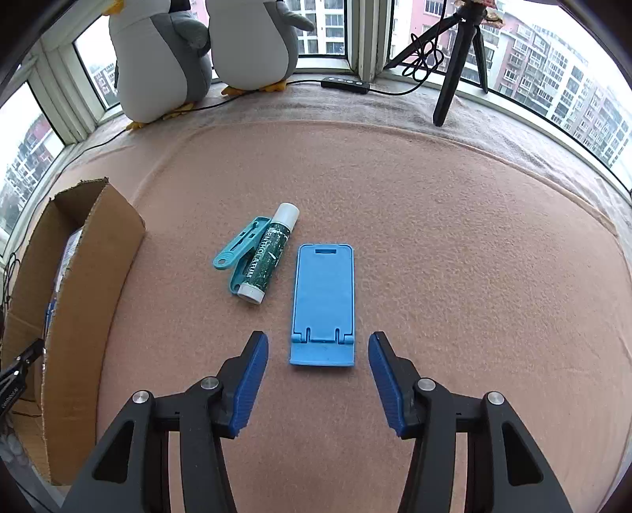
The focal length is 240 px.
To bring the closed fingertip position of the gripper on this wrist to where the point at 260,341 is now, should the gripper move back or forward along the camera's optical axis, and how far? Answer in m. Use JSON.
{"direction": "back", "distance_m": 0.025}

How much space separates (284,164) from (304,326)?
14.4 cm

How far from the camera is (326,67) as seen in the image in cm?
28.8

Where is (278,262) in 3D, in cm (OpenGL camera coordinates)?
(-2.6, 0.8, -16.1)

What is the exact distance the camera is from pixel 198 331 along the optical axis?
0.472 feet

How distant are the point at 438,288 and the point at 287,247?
0.346 feet

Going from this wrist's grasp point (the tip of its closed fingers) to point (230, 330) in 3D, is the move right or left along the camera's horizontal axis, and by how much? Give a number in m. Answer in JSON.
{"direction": "left", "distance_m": 0.055}

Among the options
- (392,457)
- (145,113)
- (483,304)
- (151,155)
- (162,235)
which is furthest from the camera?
(145,113)

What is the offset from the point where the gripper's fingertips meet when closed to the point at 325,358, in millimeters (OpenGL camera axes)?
(4, -11, -2)

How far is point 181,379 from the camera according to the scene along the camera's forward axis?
131 mm

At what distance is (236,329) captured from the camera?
0.144 meters

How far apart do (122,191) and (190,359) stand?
0.229m

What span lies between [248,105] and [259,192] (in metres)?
0.183

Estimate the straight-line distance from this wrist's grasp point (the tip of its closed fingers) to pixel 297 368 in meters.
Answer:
0.022

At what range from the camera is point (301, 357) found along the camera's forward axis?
13.2cm

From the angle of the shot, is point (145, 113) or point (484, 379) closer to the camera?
point (484, 379)

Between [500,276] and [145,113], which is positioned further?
[145,113]

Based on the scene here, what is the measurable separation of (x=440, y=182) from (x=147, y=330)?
0.878 feet

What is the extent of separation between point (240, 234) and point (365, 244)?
0.274 ft

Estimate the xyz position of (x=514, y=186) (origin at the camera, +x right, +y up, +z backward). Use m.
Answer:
(0.214, 0.095, -0.187)

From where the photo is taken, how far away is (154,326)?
0.477 feet

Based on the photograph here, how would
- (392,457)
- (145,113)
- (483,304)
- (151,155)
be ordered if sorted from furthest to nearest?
(145,113) > (151,155) > (483,304) > (392,457)

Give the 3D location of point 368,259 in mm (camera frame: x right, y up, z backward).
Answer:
(34, 9, -158)

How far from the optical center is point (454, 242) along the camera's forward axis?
0.528 ft

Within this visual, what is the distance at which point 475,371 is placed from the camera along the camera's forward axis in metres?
0.123

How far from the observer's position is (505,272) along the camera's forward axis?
0.149m

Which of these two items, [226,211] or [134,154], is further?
[134,154]
